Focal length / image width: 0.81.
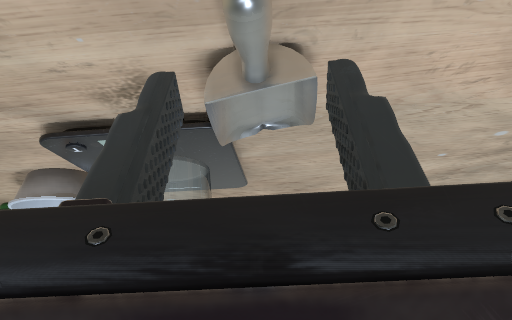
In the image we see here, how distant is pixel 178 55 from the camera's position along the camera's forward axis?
0.896 ft

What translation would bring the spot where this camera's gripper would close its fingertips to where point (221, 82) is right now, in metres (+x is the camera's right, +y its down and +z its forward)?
(-0.020, -0.020, 0.094)

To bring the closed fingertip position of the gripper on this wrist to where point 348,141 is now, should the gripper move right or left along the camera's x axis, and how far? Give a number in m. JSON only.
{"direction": "right", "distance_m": 0.028}

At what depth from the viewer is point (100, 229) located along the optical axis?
0.245 feet

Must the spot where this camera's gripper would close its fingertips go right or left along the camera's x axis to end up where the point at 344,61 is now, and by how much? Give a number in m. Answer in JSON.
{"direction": "right", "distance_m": 0.033}

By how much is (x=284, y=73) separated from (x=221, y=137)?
92 mm

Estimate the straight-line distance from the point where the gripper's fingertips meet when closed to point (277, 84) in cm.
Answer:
9.4

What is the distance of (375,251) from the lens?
0.219 feet

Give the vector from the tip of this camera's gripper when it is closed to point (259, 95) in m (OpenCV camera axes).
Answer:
(0.004, -0.023, 0.167)

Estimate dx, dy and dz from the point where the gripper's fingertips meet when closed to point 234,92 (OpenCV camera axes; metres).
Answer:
(-0.012, -0.013, 0.092)

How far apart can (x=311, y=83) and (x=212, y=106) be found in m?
0.07

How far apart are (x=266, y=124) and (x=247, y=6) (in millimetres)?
217

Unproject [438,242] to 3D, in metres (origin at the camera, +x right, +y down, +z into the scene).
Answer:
(0.029, 0.013, 0.067)

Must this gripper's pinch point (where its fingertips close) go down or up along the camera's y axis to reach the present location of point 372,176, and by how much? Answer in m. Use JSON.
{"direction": "down", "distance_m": 0.032}

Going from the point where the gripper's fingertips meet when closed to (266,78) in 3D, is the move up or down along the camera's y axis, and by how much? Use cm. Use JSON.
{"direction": "up", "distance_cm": 2.2}

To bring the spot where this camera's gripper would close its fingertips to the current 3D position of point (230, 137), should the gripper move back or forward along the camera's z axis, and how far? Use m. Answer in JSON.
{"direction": "forward", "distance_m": 0.203}

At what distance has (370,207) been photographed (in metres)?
0.07

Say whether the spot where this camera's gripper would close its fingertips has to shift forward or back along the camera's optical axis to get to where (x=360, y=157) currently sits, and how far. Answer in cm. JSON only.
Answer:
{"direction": "back", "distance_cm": 5.4}

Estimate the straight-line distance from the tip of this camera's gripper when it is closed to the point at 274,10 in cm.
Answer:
9.2

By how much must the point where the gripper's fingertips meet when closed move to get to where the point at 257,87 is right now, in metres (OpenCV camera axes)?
(0.002, -0.016, 0.091)
